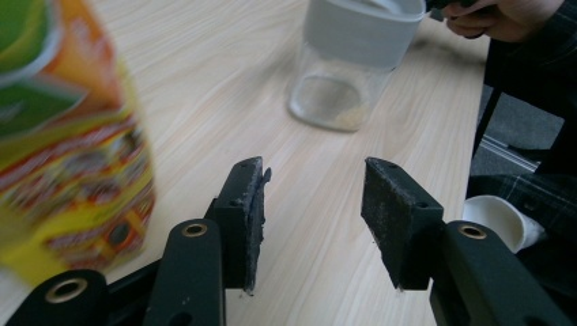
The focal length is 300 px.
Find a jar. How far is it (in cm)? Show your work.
Pixel: (350, 64)
Edge pixels: (301, 48), (394, 69)
Apparent span = √((394 - 301)² + (69 - 48)²) = 95 px
Real span ≈ 6.8 cm
Distance from the camera = focal length × real span / apparent span = 300 × 6.8 / 95 = 21.5 cm
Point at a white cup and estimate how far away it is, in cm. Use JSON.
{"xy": [500, 220], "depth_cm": 30.0}
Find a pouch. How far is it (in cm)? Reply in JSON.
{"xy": [64, 129], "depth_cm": 8.6}
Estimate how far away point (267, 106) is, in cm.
25.7
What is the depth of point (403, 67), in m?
0.341
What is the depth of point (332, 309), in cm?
16.7
